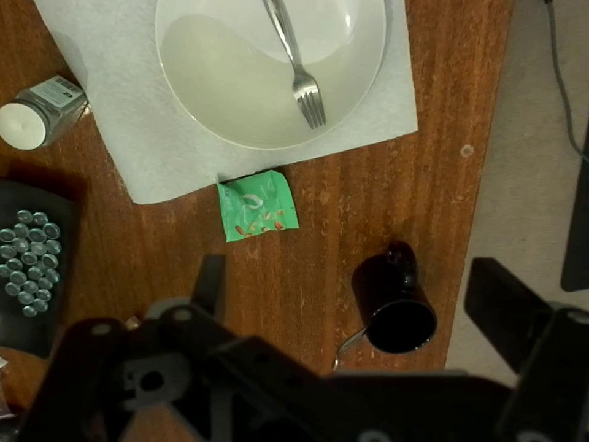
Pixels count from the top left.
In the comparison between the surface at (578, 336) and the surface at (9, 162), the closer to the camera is the surface at (578, 336).
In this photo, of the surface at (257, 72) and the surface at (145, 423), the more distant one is the surface at (145, 423).
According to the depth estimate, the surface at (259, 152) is twenty inches from the camera.
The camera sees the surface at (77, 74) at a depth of eighteen inches.
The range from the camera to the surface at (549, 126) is fifty-three inches.
